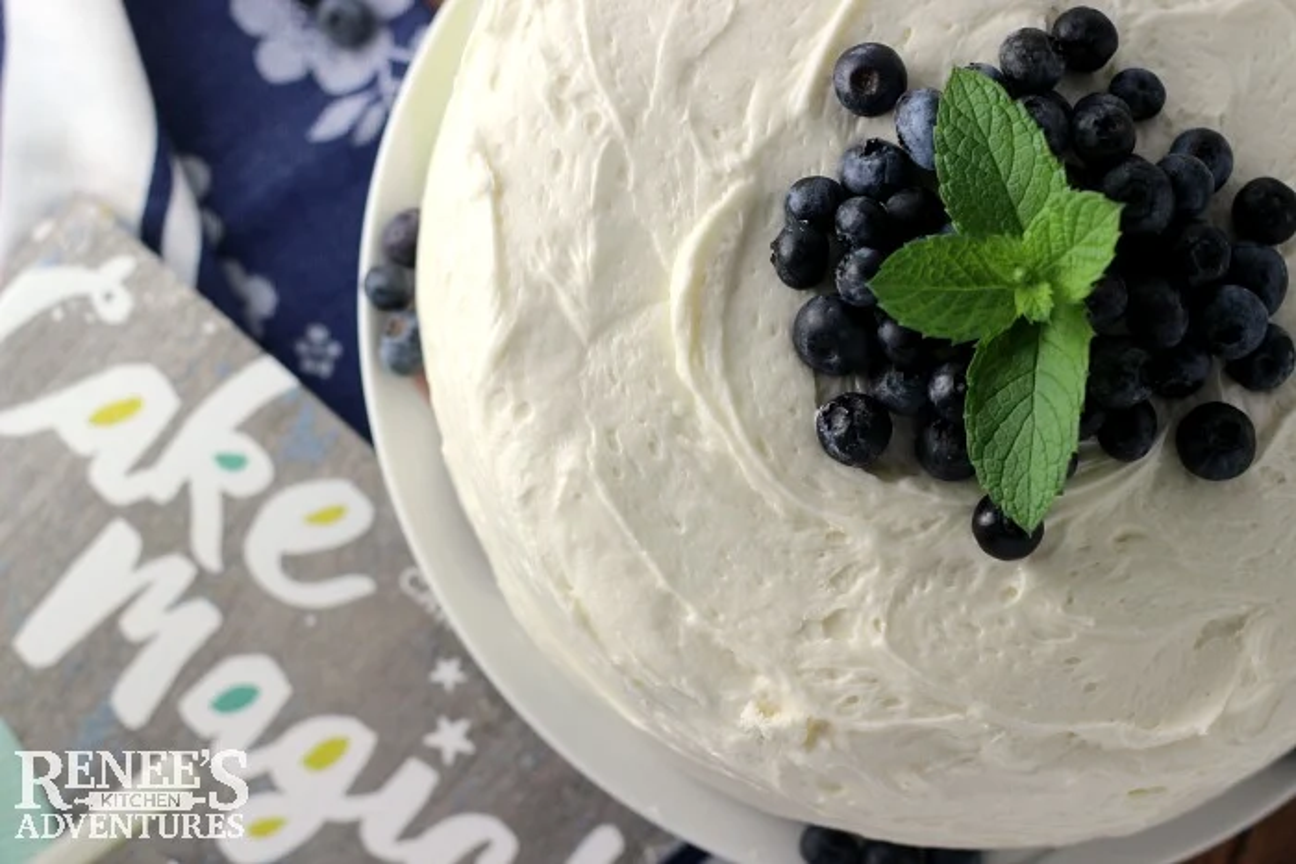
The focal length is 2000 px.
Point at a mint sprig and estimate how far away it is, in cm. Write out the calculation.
Location: (1009, 291)
Edges: (984, 76), (1032, 528)
Span in the image = √((1032 − 984)² + (528 − 76)²) = 455 px
Actual span ≈ 7.5 cm
Distance from the camera = focal length × actual span / span in the image = 2000 × 7.5 / 455 = 33.0 cm
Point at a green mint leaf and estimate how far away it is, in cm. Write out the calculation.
Location: (1028, 411)
Edges: (1009, 517), (1059, 308)
Span in the image = √((1059 − 1009)² + (517 − 308)²) = 215 px
Actual span ≈ 3.6 cm
Distance from the camera = focal length × actual span / span in the image = 2000 × 3.6 / 215 = 33.5 cm
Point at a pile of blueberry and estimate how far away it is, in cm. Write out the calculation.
Location: (397, 295)
Edges: (397, 213), (398, 374)
Span in the image = √((398 − 397)² + (374 − 213)²) = 161 px
Actual span ≈ 3.7 cm
Distance from the camera = focal length × actual span / span in the image = 2000 × 3.7 / 161 = 46.0 cm
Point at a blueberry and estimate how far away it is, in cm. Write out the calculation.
Location: (1215, 441)
Edges: (1180, 424), (1254, 459)
Span in the image = √((1254 − 1180)² + (459 − 424)²) = 82 px
Actual span ≈ 1.4 cm
Distance from the camera = focal length × actual span / span in the image = 2000 × 1.4 / 82 = 34.1 cm
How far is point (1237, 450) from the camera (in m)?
0.345
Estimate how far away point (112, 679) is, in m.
0.496
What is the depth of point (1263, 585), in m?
0.360
